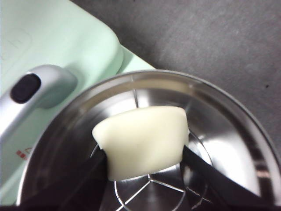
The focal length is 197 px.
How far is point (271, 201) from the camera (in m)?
0.11
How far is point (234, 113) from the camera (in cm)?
11.8
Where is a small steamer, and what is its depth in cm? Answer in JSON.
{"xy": [228, 132], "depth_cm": 12.4}
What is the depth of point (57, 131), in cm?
12.7
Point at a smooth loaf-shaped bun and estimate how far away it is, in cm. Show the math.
Position in the image: (140, 138)
Edges: (105, 152), (188, 128)
Span in pixels = √((188 - 105)² + (152 - 128)²) = 86 px
Physical span ≈ 5.1 cm
Depth = focal length × physical span / span in pixels = 197 × 5.1 / 86 = 11.7 cm
